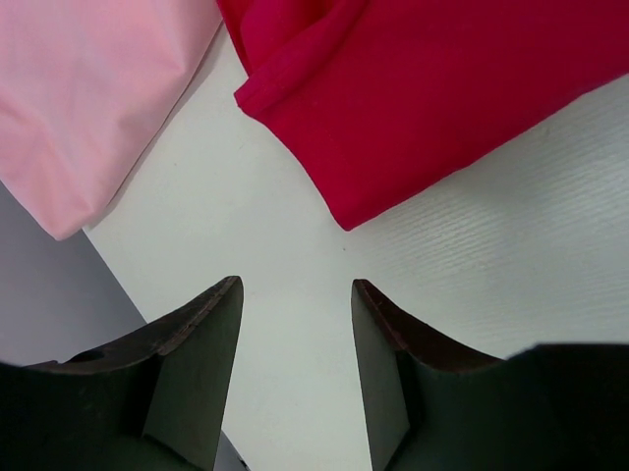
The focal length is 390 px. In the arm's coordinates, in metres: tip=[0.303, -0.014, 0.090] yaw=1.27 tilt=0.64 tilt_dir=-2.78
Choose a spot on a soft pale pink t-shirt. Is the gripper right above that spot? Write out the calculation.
Soft pale pink t-shirt: at (94, 73)
Where the gripper would land: (349, 232)
Gap right in the image ≈ -0.158 m
Gap up in the image ≈ 0.079 m
Image right, in the arm's axes = (cos(yaw), sin(yaw)) = (cos(1.27), sin(1.27)) = (0.296, 0.955)
Image up, in the arm's axes = (-sin(yaw), cos(yaw)) = (-0.955, 0.296)
Move = gap right · image right + gap up · image up = -0.158 · (0.296, 0.955) + 0.079 · (-0.955, 0.296) = (-0.122, -0.128) m
Target = tip + move = (0.303, -0.014) + (-0.122, -0.128) = (0.181, -0.142) m
Distance to move = √((-0.122)² + (-0.128)²) = 0.177 m
Lined up (within 0.02 m)? 0.177 ≥ 0.02, so no
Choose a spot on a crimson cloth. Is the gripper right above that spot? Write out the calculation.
Crimson cloth: at (387, 93)
Where the gripper would land: (349, 232)
Gap right in the image ≈ 0.015 m
Gap up in the image ≈ 0.069 m
Image right, in the arm's axes = (cos(yaw), sin(yaw)) = (cos(1.27), sin(1.27)) = (0.296, 0.955)
Image up, in the arm's axes = (-sin(yaw), cos(yaw)) = (-0.955, 0.296)
Move = gap right · image right + gap up · image up = 0.015 · (0.296, 0.955) + 0.069 · (-0.955, 0.296) = (-0.061, 0.035) m
Target = tip + move = (0.303, -0.014) + (-0.061, 0.035) = (0.242, 0.021) m
Distance to move = √((-0.061)² + 0.035²) = 0.070 m
Lined up (within 0.02 m)? 0.070 ≥ 0.02, so no
